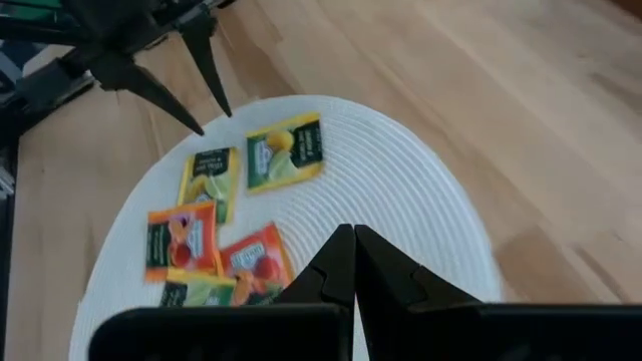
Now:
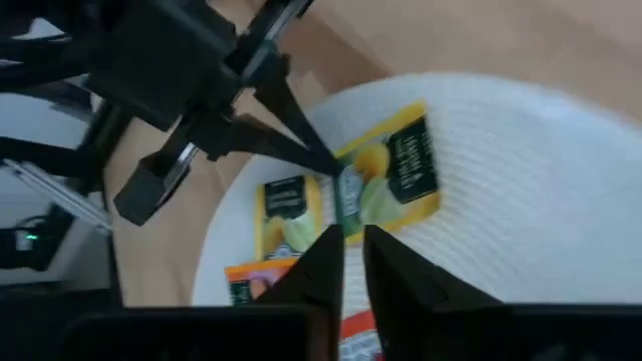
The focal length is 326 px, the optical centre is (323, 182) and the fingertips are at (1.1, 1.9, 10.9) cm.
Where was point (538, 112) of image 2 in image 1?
[380, 126]
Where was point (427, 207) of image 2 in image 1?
[314, 171]
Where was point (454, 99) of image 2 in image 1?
[338, 113]
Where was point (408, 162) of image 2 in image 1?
[305, 144]
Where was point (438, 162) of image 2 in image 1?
[325, 146]
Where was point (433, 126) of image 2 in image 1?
[324, 126]
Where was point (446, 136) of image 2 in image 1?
[331, 133]
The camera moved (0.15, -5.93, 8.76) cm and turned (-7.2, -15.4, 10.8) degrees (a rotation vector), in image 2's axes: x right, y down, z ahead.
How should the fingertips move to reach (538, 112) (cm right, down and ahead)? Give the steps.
Same point in image 1: (380, 126)
Lens distortion: small
With the camera's turn undone = (380, 126) rotated by (7.2, 15.4, -10.8) degrees = (463, 56)
Disparity in x = 463 − 538 = -75 px
Pixels from centre = 463 − 323 = 140 px
Depth = (focal length × move right − pixels from centre × move ahead) ÷ disparity = (326 × 0.15 − 140 × 8.76) ÷ (-75) = (48.9 − 1226.4) ÷ (-75) = -1177.5 ÷ (-75) = 15.7 cm
Right of the camera = (x − centre x) × depth ÷ focal length = (538 − 323) × 15.7 ÷ 326 = 10.4 cm
Down from the camera = (y − centre y) × depth ÷ focal length = (112 − 182) × 15.7 ÷ 326 = -3.4 cm
From the fingertips = (right, down, depth) − fingertips = (10.4, -3.4, 15.7) − (1.1, 1.9, 10.9) = (9.3, -5.3, 4.8) cm
Between the fingers? no
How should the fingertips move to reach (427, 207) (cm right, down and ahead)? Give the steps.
Same point in image 1: (314, 171)
Lens distortion: small
With the camera's turn undone = (314, 171) rotated by (7.2, 15.4, -10.8) degrees = (397, 122)
Disparity in y = 122 − 207 = -85 px
Pixels from centre = 122 − 182 = -60 px
Depth = (focal length × move down − pixels from centre × move ahead) ÷ disparity = (326 × (-5.93) − (-60) × 8.76) ÷ (-85) = (-1933.18 − (-525.6)) ÷ (-85) = -1407.58 ÷ (-85) = 16.6 cm
Right of the camera = (x − centre x) × depth ÷ focal length = (427 − 323) × 16.6 ÷ 326 = 5.3 cm
Down from the camera = (y − centre y) × depth ÷ focal length = (207 − 182) × 16.6 ÷ 326 = 1.3 cm
From the fingertips = (right, down, depth) − fingertips = (5.3, 1.3, 16.6) − (1.1, 1.9, 10.9) = (4.2, -0.6, 5.7) cm
Between the fingers? no
